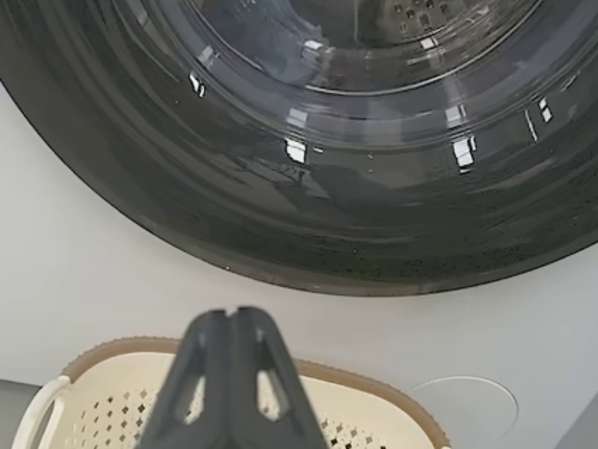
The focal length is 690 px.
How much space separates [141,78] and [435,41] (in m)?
0.18

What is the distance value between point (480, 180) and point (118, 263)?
0.827 feet

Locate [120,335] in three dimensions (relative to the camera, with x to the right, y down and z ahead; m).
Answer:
(-0.141, 0.087, 0.527)

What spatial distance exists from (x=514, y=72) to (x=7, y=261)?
0.37 metres

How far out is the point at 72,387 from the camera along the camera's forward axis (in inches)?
17.59

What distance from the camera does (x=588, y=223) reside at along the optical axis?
426 millimetres

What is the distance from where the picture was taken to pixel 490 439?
603 millimetres

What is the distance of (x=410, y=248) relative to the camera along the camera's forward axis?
43.9cm

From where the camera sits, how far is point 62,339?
529mm

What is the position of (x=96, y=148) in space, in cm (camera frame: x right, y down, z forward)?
(-12.4, -4.6, 40.4)

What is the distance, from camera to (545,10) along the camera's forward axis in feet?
1.35

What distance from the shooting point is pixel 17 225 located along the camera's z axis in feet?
1.52

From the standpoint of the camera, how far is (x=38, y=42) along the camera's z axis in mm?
369

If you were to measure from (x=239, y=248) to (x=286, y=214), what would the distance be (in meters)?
0.04

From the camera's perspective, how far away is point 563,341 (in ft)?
1.75

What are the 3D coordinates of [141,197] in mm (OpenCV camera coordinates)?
(-101, -16, 423)
